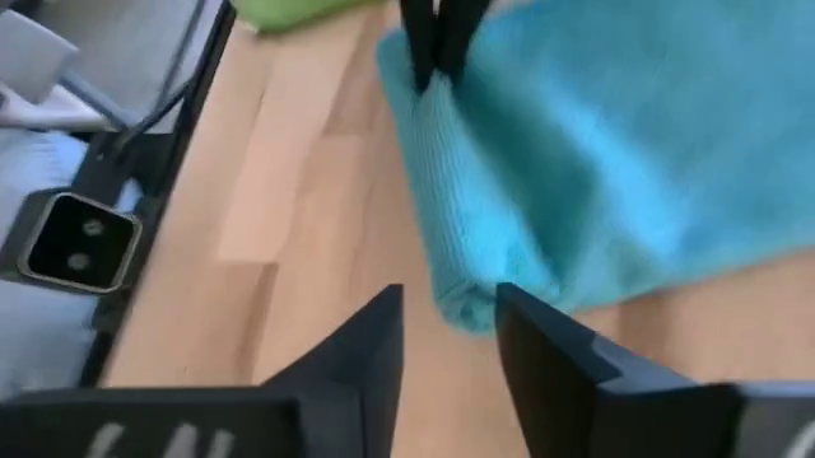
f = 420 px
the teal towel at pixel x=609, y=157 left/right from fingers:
5.8 cm right
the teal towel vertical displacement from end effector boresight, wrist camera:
3.0 cm up
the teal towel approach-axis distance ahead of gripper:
4.7 cm
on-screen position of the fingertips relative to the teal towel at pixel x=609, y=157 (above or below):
below
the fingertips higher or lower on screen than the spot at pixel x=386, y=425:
higher
